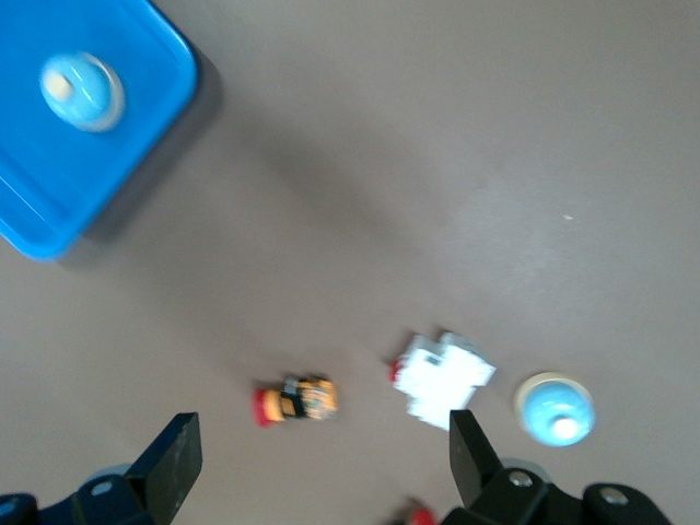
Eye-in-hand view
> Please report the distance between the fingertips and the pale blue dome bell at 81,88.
about 36.7 centimeters
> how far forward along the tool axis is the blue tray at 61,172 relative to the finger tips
about 27.4 centimeters
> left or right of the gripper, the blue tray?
left
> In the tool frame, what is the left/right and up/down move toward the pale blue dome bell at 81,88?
left 22.1 centimeters / up 18.8 centimeters
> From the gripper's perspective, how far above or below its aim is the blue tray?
up 12.1 centimeters
